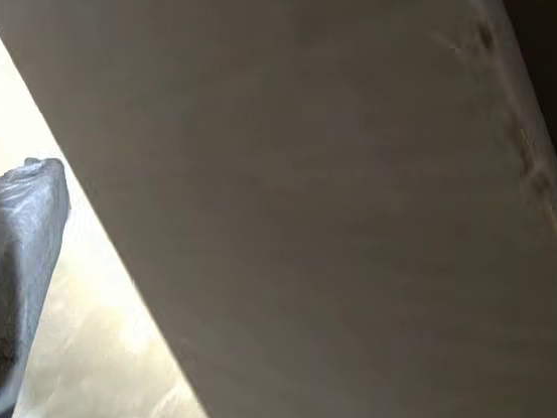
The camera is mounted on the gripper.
Estimate how far from the lens pixel (7, 126) is. No need to be exact.
=> 493 millimetres.
What's the depth of pixel (81, 393) in this frame? No need to be exact.
=> 524 millimetres.
Checking: how far is pixel (76, 319) from pixel (7, 126)? No need to be exact.
=> 161 millimetres.
i need the depth for pixel (76, 319)
No need to be exact.
=> 521 millimetres.
